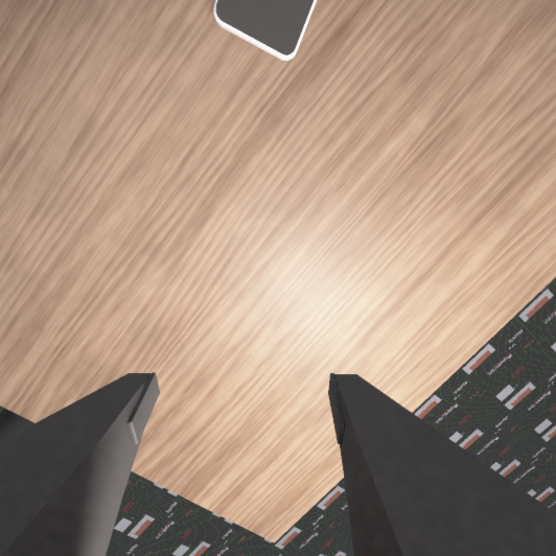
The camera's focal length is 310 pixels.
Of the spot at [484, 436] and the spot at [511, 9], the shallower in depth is the spot at [511, 9].
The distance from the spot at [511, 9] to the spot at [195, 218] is 13.9 inches.
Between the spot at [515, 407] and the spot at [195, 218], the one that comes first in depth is the spot at [195, 218].
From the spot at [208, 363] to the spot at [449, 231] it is 12.2 inches.
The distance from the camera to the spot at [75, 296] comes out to 13.0 inches.
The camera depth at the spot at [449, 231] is 13.7 inches.
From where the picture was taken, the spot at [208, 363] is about 14.5 inches away.
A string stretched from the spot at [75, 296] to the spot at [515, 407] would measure 76.1 inches.
